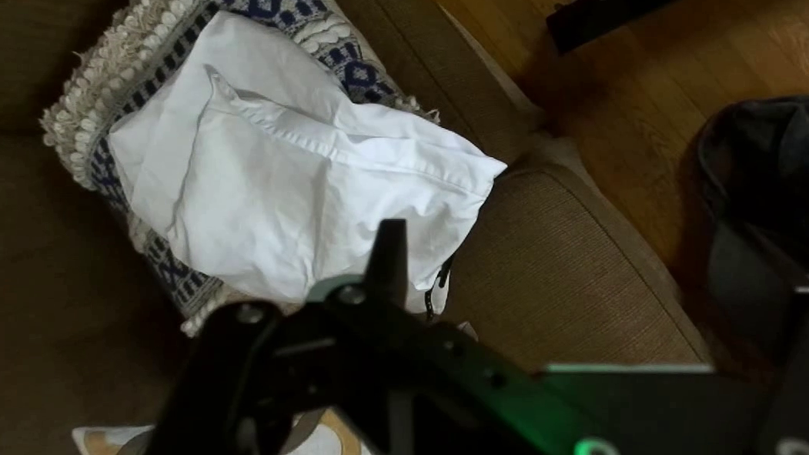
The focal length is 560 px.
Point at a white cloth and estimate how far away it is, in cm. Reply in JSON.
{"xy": [268, 167], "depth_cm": 56.4}
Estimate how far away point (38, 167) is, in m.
0.88
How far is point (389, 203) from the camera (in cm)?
53.9
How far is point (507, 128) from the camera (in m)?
0.71
